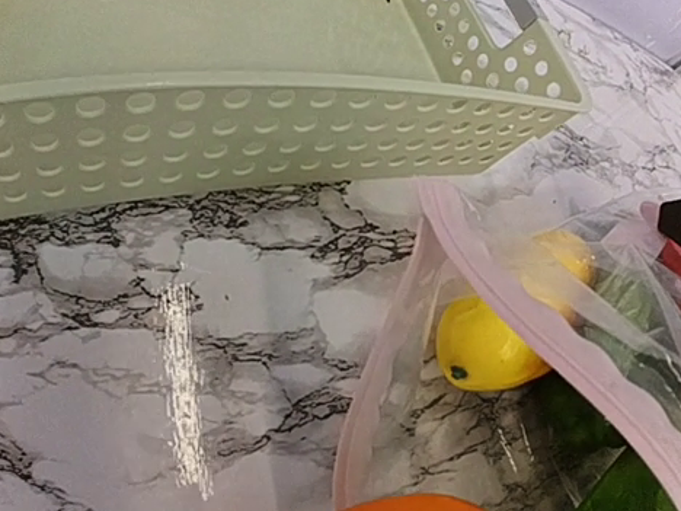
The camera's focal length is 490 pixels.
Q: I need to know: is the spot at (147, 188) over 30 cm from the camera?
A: Nope.
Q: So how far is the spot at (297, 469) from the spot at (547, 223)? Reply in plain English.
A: The straight-line distance between the spot at (297, 469) and the spot at (547, 223) is 21.5 cm.
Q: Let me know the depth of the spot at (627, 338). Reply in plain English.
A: Seen from the camera, the spot at (627, 338) lies at a depth of 15.7 cm.
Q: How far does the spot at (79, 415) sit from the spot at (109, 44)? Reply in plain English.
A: The distance from the spot at (109, 44) to the spot at (79, 415) is 17.0 cm.
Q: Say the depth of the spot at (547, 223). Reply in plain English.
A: The distance between the lens and the spot at (547, 223) is 29.2 cm.
